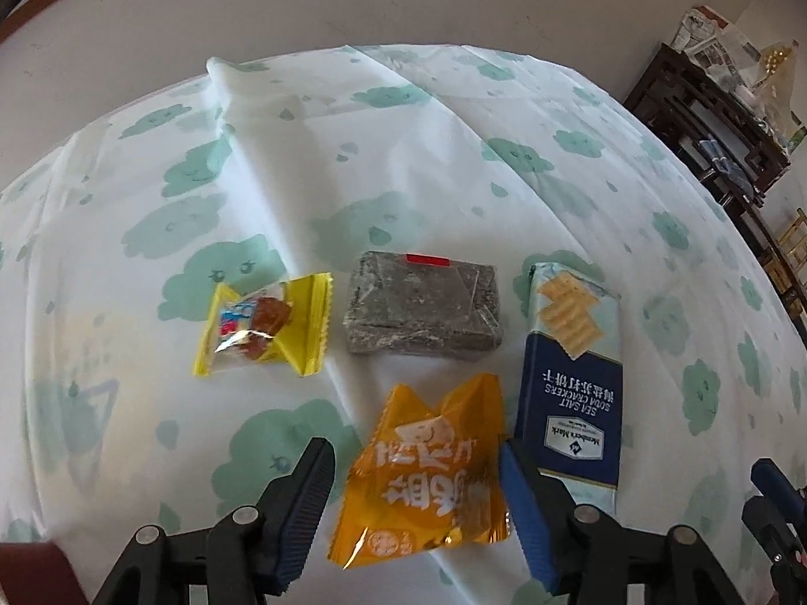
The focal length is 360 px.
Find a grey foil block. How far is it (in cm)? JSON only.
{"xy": [421, 305], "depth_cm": 13.2}
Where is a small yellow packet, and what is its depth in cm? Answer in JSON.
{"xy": [280, 321], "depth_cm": 12.4}
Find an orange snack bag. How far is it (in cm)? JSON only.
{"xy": [421, 488], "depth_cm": 10.2}
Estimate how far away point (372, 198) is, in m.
0.185
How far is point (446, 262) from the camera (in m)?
0.141
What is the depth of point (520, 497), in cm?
9.4
